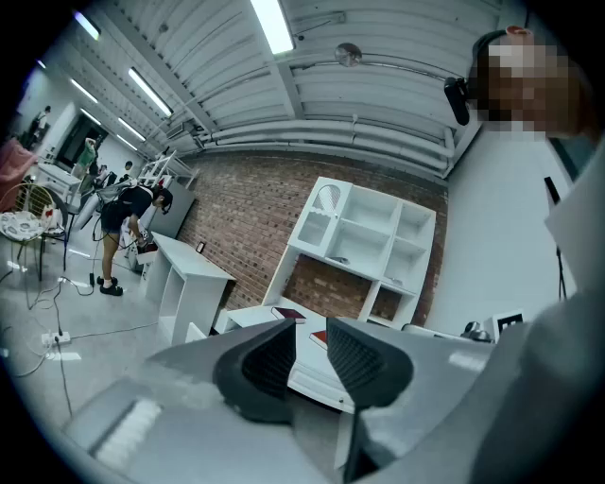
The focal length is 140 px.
* **distance from camera to the spot at <214, 136>:** 1.82 m
* **distance from camera to the spot at <190, 183>:** 2.22 m
* **distance from camera to the spot at <187, 159>:** 2.70 m
* **distance from camera to the spot at <338, 302>:** 1.13 m
